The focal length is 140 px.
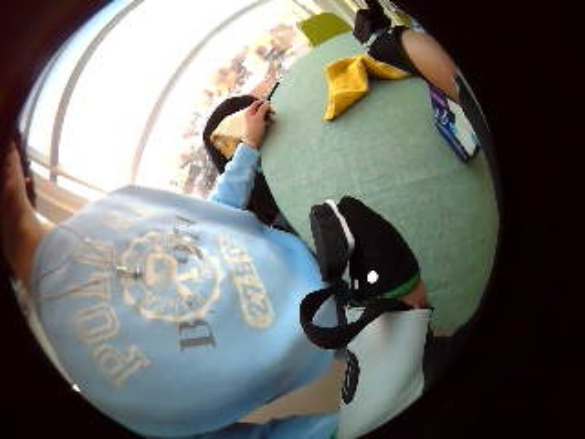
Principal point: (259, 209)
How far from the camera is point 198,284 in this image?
13.5cm

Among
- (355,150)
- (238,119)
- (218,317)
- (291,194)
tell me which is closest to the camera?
(218,317)

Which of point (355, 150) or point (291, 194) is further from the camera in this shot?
point (291, 194)

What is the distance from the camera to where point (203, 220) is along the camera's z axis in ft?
0.82

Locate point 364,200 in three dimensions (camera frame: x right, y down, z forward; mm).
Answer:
(137, -13, 158)

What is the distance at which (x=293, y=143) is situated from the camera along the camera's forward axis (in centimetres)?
28.7

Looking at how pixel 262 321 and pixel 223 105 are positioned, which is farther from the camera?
pixel 223 105

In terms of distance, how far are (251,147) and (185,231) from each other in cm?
27.4

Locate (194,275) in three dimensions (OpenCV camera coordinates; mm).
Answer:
(-73, 74, 143)

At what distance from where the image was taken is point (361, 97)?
0.596 ft

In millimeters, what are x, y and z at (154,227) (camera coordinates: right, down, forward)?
(-148, 25, 170)

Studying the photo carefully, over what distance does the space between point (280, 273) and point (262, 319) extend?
0.07 meters

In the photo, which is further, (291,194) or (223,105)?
(223,105)

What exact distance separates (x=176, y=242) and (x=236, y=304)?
0.11m

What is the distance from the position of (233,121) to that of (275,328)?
2.518 feet

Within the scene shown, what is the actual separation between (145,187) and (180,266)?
17.4 cm

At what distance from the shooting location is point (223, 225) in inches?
10.39

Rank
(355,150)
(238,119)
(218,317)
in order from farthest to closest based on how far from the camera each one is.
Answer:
(238,119), (355,150), (218,317)

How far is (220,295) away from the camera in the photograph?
0.13 m

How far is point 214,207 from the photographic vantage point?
11.11 inches

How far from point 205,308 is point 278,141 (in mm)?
354

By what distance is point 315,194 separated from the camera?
8.55 inches

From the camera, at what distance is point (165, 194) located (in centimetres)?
23.1
